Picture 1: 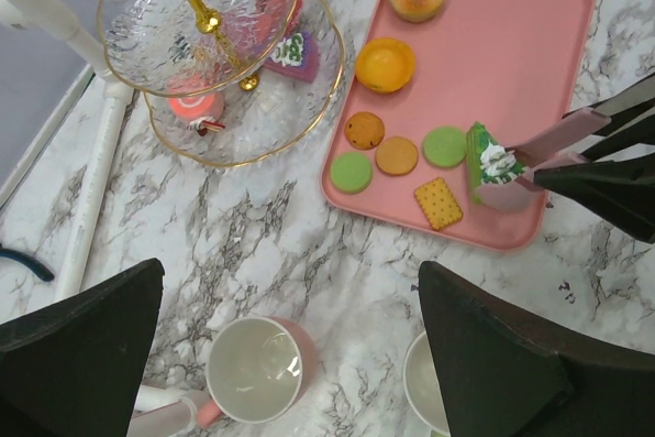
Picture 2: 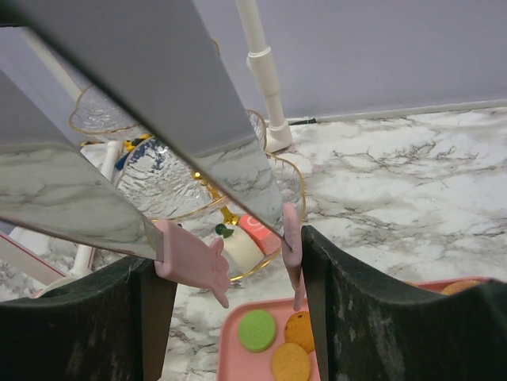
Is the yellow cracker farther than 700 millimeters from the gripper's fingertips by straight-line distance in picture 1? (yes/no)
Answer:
no
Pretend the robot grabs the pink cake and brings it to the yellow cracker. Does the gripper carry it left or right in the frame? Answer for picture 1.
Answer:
right
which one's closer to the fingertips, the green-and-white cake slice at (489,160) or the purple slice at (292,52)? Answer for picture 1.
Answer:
the green-and-white cake slice
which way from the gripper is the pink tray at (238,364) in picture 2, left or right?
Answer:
left
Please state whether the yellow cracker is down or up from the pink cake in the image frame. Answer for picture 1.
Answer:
down
